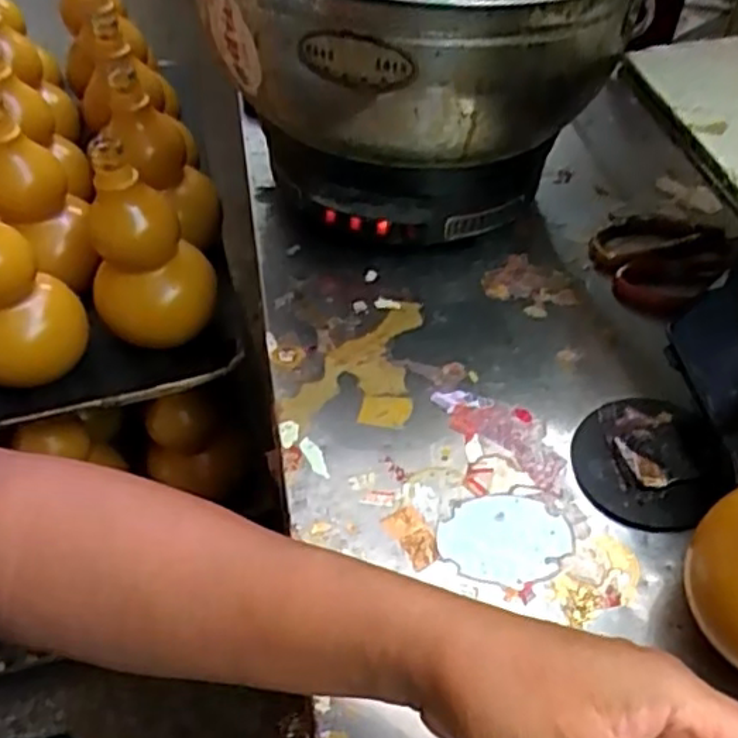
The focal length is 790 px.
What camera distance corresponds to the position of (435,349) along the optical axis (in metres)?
0.519

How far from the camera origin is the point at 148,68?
2.516 feet

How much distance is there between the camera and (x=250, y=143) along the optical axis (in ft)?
2.262

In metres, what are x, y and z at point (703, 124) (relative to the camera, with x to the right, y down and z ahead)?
(0.194, -0.139, 0.462)

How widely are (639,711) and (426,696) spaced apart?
7.0 centimetres

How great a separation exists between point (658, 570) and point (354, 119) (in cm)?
31.0

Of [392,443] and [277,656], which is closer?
[277,656]

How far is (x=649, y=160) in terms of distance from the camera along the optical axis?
2.190 feet

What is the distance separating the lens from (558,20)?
1.458 feet

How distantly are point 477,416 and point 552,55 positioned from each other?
209 millimetres

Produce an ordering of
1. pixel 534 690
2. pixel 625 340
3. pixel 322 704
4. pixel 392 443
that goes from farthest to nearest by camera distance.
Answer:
pixel 625 340 > pixel 392 443 > pixel 322 704 > pixel 534 690

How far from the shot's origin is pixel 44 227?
70.2cm

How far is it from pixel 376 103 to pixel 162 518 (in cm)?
27.5

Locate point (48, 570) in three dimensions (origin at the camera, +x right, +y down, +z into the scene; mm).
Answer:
(-126, 81, 311)

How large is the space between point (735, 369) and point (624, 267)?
0.210 m

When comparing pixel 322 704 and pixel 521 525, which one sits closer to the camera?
pixel 322 704

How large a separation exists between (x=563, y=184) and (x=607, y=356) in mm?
215

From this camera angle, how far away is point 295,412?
47.8 cm

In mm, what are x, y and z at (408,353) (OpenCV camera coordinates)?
(27, -8, 516)

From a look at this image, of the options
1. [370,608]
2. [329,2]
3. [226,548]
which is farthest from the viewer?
[329,2]

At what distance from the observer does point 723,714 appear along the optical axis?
8.95 inches

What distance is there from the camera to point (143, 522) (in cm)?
31.3

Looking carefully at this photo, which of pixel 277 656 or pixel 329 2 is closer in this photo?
pixel 277 656
